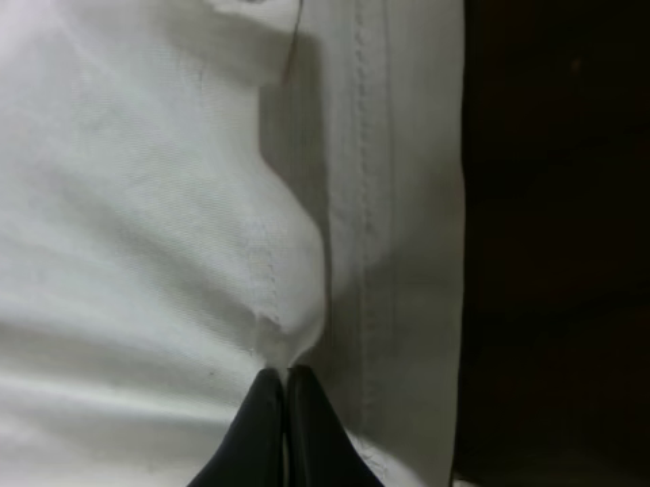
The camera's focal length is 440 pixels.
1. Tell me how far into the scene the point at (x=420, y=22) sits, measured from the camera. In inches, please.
The camera sees the point at (x=420, y=22) at a depth of 3.3 inches.
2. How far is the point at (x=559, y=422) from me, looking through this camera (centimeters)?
Measured from the camera, the point at (x=559, y=422) is 8.4 centimeters away.
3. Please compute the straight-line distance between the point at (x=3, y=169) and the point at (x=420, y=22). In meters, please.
The distance separating the point at (x=3, y=169) and the point at (x=420, y=22) is roughly 0.139 meters.
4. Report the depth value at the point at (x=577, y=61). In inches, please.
The point at (x=577, y=61) appears at a camera distance of 2.9 inches.
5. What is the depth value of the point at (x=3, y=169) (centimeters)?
From the lens, the point at (x=3, y=169) is about 13.8 centimeters away.
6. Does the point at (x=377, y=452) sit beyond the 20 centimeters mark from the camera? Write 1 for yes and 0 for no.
0
